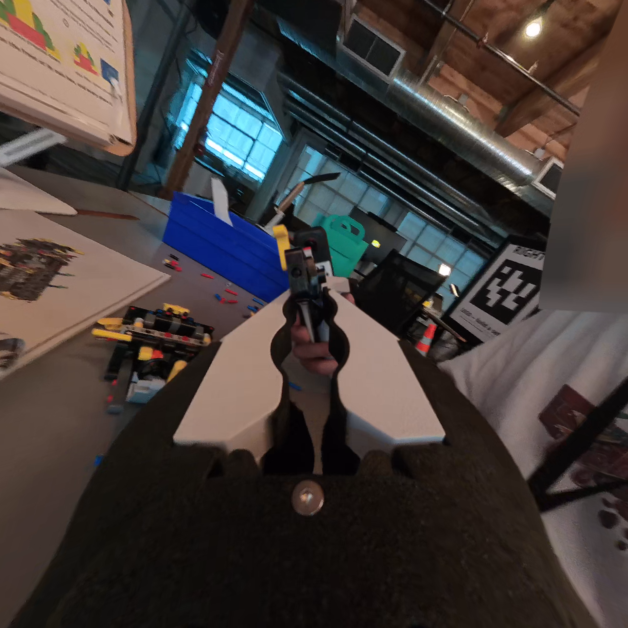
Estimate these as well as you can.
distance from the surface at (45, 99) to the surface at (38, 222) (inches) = 6
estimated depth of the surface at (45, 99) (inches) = 12
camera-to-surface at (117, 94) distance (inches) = 16
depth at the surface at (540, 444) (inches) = 11
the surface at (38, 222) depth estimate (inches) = 14
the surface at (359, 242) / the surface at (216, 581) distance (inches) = 59
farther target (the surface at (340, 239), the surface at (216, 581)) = surface at (340, 239)
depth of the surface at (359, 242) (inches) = 57
